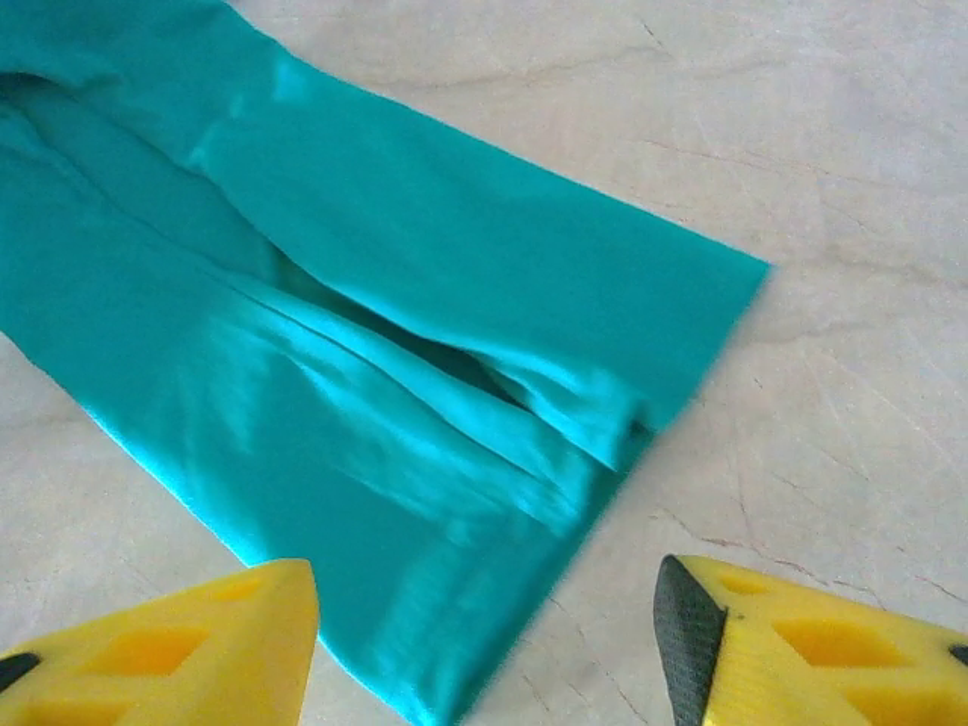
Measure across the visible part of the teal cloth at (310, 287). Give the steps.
Actual size: about 22.1 cm
Edge pixels: (200, 518), (399, 104)
Apparent size = sqrt((399 - 200)^2 + (518 - 104)^2) = 459 px
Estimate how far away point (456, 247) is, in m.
0.27
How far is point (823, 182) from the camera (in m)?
0.25
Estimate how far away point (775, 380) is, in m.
0.22
